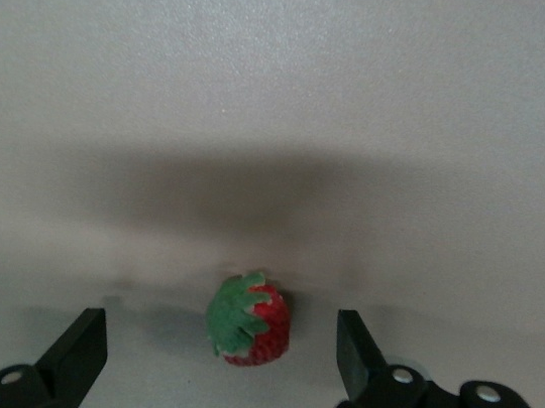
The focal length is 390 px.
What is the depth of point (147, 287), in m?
0.154
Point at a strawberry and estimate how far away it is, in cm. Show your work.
Position in the image: (247, 314)
Edge pixels: (240, 276), (256, 365)
Apparent size = sqrt((256 - 240)^2 + (365 - 276)^2) = 90 px
Physical size: about 3.1 cm
Depth = focal length * physical size / apparent size = 390 * 3.1 / 90 = 13.4 cm
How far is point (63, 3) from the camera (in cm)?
13.4
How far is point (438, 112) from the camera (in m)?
0.140
